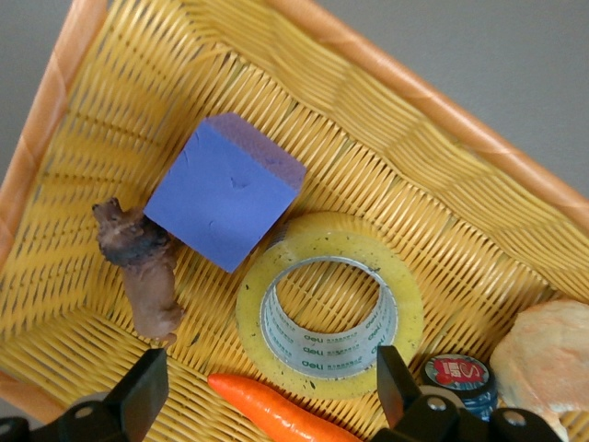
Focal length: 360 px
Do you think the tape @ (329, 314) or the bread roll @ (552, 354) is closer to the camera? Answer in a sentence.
The tape @ (329, 314) and the bread roll @ (552, 354) differ in depth, and the closer of them is the bread roll.
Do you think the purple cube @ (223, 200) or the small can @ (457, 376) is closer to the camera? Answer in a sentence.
The purple cube @ (223, 200) and the small can @ (457, 376) differ in depth, and the closer of them is the purple cube.
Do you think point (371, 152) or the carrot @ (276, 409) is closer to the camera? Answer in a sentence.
Point (371, 152) and the carrot @ (276, 409) differ in depth, and the closer of them is point (371, 152).
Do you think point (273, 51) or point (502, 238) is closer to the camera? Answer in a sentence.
Point (273, 51) and point (502, 238) differ in depth, and the closer of them is point (273, 51).
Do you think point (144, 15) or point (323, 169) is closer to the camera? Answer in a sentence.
Point (144, 15) and point (323, 169) differ in depth, and the closer of them is point (144, 15).
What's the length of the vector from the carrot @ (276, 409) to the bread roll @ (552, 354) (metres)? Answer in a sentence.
The distance of the carrot @ (276, 409) from the bread roll @ (552, 354) is about 0.183 metres.
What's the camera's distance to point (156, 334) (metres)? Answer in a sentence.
The range from the camera to point (156, 334) is 0.216 metres.
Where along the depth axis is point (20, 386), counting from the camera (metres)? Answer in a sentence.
Seen from the camera, point (20, 386) lies at a depth of 0.218 metres.
